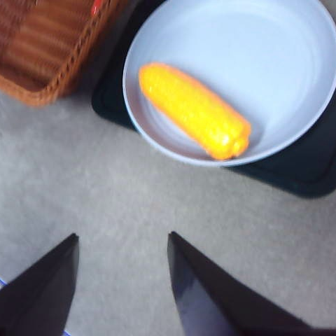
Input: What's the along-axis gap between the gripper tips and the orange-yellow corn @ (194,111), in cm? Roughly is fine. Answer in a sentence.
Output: The along-axis distance from the fingertips to the orange-yellow corn @ (194,111) works out to 18 cm.
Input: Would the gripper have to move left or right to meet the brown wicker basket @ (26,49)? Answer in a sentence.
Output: For alignment with the brown wicker basket @ (26,49), the direction of travel is left.
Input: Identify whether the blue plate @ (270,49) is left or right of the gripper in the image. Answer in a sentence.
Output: With the gripper as reference, the blue plate @ (270,49) sits to the right.
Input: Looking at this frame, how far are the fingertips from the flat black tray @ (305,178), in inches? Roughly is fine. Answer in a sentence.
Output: The distance separating the flat black tray @ (305,178) from the fingertips is 9 in.
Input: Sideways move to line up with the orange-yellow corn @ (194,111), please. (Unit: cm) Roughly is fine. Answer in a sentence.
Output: The side-to-side move that centers the gripper on the orange-yellow corn @ (194,111) is 7 cm to the right.
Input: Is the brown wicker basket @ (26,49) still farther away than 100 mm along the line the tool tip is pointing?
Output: yes
